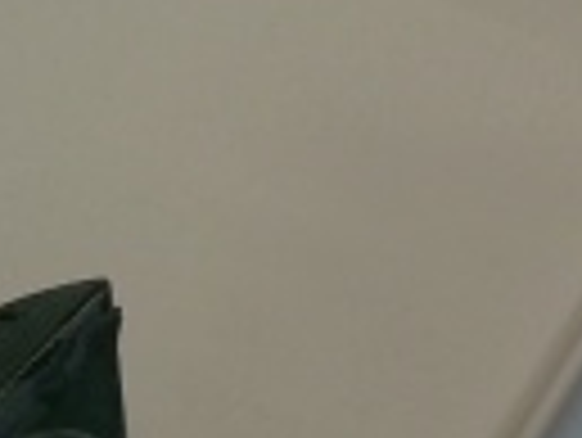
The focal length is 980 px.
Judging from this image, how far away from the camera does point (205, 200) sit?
0.658 feet

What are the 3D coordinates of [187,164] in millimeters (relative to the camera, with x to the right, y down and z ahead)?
(-20, -11, 207)

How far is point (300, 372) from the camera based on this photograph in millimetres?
173

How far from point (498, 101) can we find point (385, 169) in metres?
0.029

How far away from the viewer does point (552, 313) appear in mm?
172

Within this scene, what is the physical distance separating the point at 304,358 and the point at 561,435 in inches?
1.85

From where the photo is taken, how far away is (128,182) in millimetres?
206

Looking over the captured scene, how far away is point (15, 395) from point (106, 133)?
0.142 m

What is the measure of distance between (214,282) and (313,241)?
20 millimetres

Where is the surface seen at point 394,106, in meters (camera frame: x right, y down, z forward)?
(0.022, -0.024, 0.208)

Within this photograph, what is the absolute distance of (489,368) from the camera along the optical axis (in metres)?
0.167

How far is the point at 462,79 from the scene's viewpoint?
0.689ft

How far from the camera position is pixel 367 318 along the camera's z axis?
7.00 inches

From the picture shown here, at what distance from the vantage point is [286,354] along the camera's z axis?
0.176m

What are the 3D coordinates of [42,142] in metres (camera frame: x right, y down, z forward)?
(-0.051, -0.016, 0.217)

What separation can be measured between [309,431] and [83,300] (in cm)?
8.2

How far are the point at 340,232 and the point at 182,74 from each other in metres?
0.058

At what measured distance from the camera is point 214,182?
203 mm
